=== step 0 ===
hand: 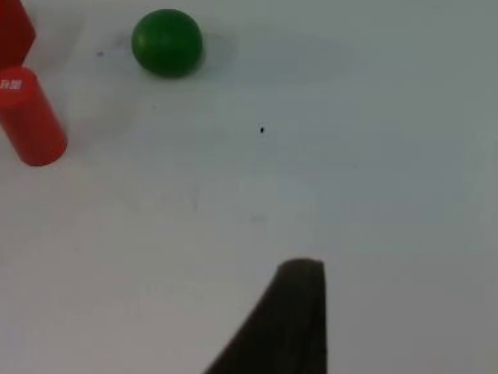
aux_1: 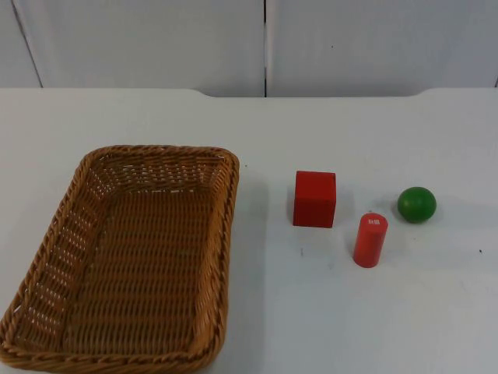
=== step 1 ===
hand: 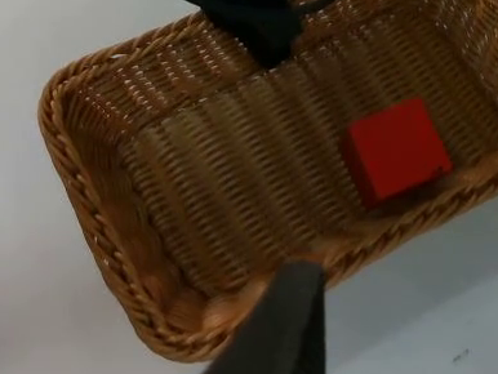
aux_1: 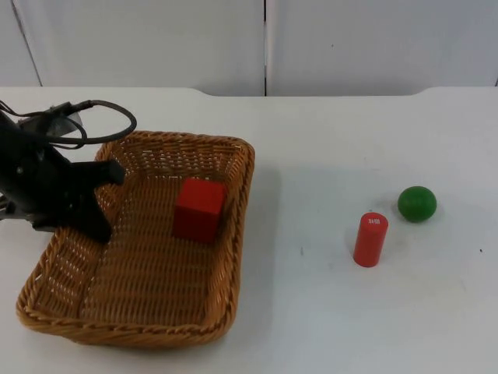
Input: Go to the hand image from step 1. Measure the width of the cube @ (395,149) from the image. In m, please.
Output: 0.059m.
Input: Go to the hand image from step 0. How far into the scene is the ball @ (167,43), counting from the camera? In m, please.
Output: 0.499m.
